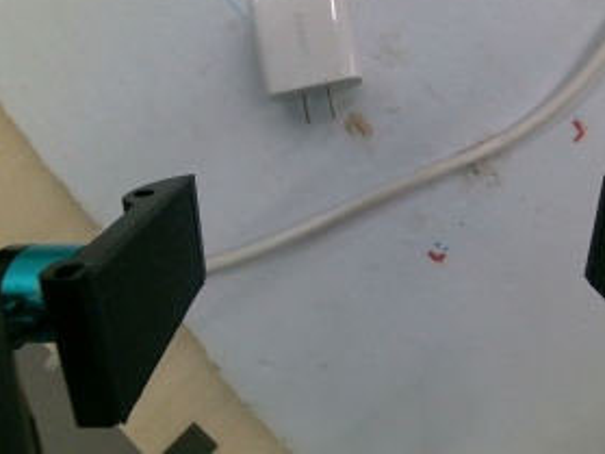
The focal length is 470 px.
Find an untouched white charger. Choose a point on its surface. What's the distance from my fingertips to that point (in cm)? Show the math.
Where the fingertips would meet: at (393, 224), depth ≈ 11.4 cm
Untouched white charger: at (300, 14), depth ≈ 22.0 cm
Forward = object depth - fingertip depth = 22.0 - 11.4 = 10.6 cm
Right of the fingertips ≈ -3.5 cm
Down from the fingertips ≈ -9.1 cm
Total distance = √(forward² + right² + down²) = √(10.6² + (-3.5)² + (-9.1)²) = 14.4 cm
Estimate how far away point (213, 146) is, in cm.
25.1
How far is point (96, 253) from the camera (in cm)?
7.1
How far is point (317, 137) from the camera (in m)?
0.248
